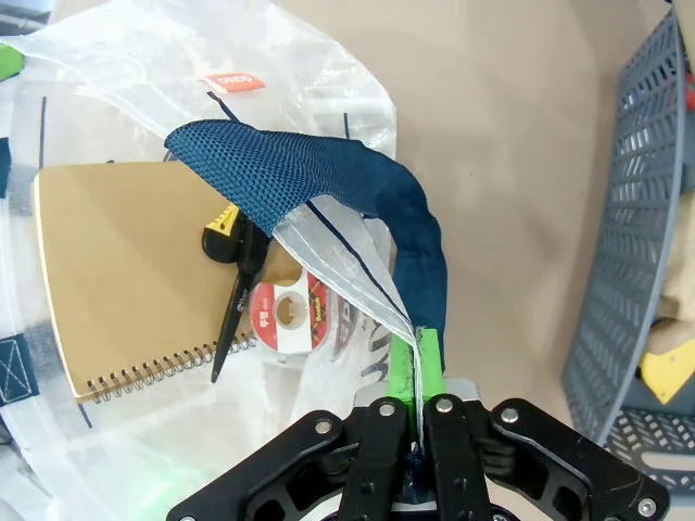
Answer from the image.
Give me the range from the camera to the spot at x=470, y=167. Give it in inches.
Estimated at 9 inches.
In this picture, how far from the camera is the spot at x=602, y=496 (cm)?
Estimated at 6 centimetres.
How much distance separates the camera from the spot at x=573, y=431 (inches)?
That's 3 inches.
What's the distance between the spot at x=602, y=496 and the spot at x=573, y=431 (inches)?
I'd say 1 inch.
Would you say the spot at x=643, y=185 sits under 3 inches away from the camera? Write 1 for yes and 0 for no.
0
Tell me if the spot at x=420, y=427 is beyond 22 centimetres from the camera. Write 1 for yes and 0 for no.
0
